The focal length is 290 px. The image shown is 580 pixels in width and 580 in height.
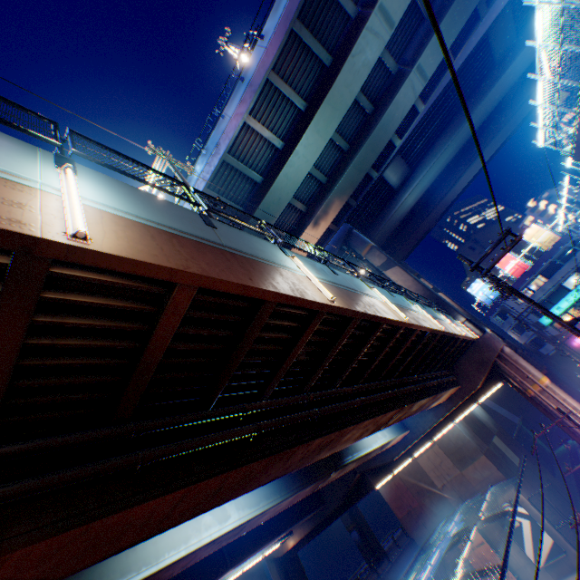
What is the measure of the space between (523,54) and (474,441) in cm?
3745

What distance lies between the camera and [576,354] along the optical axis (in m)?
41.0

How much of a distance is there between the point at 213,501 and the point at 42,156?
24.7 ft

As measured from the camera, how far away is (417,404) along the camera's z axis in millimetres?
15797

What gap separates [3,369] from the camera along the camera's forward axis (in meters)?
3.43

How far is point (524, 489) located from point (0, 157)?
40.4 m

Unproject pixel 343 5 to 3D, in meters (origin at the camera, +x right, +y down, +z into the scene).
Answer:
(3.04, -16.27, 16.61)

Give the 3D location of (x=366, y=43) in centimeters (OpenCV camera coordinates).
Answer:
(458, -1473, 1736)

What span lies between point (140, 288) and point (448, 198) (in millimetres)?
40542

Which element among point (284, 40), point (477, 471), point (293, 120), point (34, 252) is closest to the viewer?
point (34, 252)

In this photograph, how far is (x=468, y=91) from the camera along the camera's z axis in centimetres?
2853

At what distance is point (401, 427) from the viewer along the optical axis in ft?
75.7

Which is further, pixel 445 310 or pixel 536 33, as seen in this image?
pixel 445 310

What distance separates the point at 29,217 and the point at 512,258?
6147cm

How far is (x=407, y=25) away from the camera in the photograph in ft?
64.1

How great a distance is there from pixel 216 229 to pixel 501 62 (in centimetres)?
3647

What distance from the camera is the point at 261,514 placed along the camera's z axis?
38.1ft

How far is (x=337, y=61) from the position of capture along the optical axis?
17.9 m

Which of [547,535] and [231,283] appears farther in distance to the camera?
[547,535]

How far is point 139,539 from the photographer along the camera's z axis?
18.6ft

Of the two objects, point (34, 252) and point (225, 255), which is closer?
point (34, 252)

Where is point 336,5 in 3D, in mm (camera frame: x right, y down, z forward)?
(2703, -16456, 16797)

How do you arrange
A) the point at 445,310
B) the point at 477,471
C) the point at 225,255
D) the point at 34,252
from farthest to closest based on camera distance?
the point at 477,471, the point at 445,310, the point at 225,255, the point at 34,252
